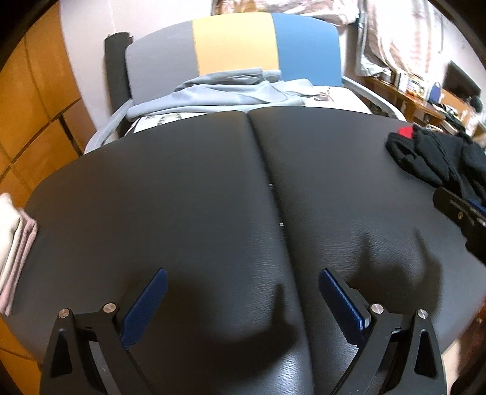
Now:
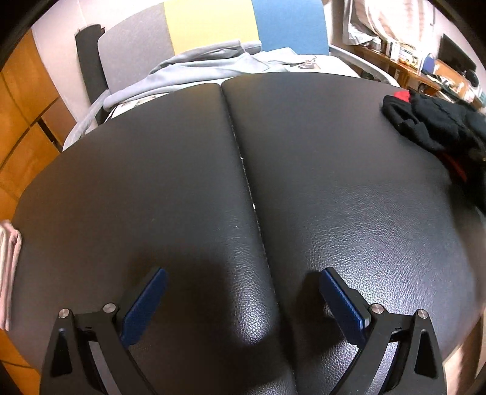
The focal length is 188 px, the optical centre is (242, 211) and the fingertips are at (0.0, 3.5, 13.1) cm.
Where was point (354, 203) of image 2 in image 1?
[361, 225]
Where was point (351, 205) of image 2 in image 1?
[359, 227]
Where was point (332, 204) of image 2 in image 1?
[343, 226]
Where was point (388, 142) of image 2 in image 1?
[390, 174]
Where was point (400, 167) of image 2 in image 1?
[402, 196]
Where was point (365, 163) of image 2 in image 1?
[370, 193]
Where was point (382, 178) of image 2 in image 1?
[384, 206]
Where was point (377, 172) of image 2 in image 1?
[380, 200]
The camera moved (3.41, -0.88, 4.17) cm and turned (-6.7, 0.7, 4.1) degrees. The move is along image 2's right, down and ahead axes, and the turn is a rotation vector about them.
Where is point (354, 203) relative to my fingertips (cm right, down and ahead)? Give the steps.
Same point in image 1: (361, 225)
Lens distortion: too large to triangulate
Estimated depth ≈ 14.4 cm
Right of the camera ≈ 9.9 cm
Down from the camera ≈ -0.7 cm
From the fingertips = (right, down, depth) - fingertips = (9.9, -0.7, 14.4) - (0.0, 3.5, 13.1) = (9.9, -4.2, 1.3) cm
If I closed now, would that point be between the fingertips? no
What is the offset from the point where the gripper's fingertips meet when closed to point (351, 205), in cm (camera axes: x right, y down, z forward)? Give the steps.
Same point in image 1: (359, 227)
Lens distortion: too large to triangulate
Estimated depth ≈ 14.4 cm
Right of the camera ≈ 9.6 cm
Down from the camera ≈ -0.5 cm
From the fingertips = (right, down, depth) - fingertips = (9.6, -0.5, 14.4) - (0.0, 3.5, 13.1) = (9.6, -4.0, 1.3) cm
If I closed now, would that point be between the fingertips? no
